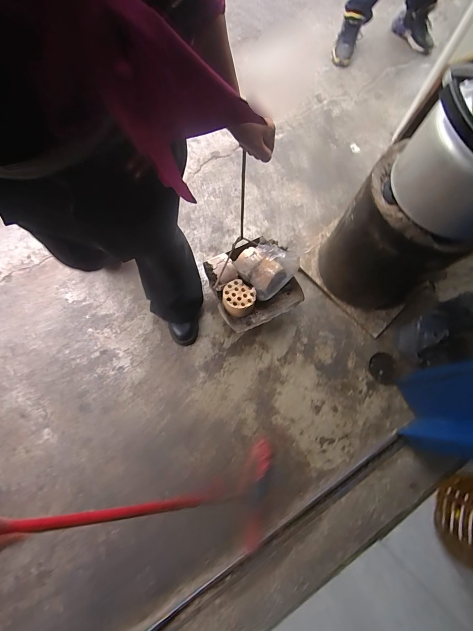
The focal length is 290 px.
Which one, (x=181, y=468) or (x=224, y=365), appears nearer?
(x=181, y=468)

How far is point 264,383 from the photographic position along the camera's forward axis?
42.05 inches

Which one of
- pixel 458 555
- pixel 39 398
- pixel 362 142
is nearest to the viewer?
pixel 458 555

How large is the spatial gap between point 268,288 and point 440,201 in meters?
0.513

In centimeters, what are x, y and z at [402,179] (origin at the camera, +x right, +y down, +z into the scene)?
(40.7, -33.4, 71.9)

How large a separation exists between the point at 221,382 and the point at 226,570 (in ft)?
1.851

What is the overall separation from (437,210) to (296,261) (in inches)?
15.14

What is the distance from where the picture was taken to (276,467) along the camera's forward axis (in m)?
0.978

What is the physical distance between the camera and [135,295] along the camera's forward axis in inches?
45.97

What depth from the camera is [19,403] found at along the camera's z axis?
1033 mm

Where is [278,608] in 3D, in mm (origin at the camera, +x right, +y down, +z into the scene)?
(122, 842, 845)

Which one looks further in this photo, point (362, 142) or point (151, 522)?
point (362, 142)

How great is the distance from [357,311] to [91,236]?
96.6 cm

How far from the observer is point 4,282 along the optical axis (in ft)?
3.946

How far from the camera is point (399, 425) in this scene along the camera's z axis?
3.403ft

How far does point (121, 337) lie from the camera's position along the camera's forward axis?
1.114 meters

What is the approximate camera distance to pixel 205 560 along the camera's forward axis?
2.945ft

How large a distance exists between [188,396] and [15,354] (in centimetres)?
66.9

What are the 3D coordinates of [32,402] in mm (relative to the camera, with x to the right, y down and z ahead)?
(-719, 307, 1033)

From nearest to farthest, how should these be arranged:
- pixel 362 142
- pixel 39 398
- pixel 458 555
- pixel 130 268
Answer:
pixel 458 555
pixel 39 398
pixel 130 268
pixel 362 142

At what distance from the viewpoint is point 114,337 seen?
1114 mm

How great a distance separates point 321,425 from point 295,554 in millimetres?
394

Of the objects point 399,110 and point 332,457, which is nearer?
point 332,457
